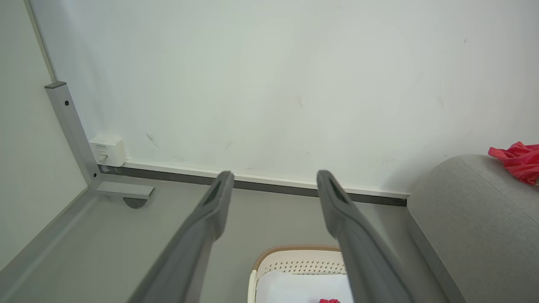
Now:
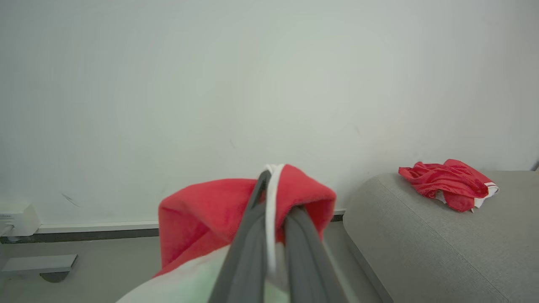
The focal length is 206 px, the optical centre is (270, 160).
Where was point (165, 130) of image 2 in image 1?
[239, 82]
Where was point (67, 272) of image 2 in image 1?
[145, 201]
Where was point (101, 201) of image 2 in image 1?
[176, 145]
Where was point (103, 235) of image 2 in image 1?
[174, 178]
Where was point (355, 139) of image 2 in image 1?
[437, 112]
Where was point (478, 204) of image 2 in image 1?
out of view
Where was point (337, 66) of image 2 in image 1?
[431, 21]
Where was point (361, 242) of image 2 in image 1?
[428, 226]
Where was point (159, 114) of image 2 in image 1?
[236, 65]
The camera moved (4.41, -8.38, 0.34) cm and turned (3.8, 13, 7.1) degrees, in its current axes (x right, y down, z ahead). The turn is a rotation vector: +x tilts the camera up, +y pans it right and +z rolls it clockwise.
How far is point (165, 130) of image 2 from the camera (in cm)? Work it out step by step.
Match in image 1: (239, 82)
Lens distortion: small
Without the rotation = (239, 82) rotated by (-3.8, -13, -7.1) degrees = (181, 100)
Parallax in y = 100 - 130 = -30 px
Pixels from centre = 100 - 160 = -60 px
Depth = (focal length * move down - pixels from centre * move ahead) / parallax = (206 * (-8.38) - (-60) * 0.34) / (-30) = (-1726.28 - (-20.4)) / (-30) = -1705.88 / (-30) = 56.9 cm
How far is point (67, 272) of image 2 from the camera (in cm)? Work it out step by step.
Match in image 1: (145, 201)
Lens distortion: too large to triangulate
Estimated depth ~ 54.8 cm
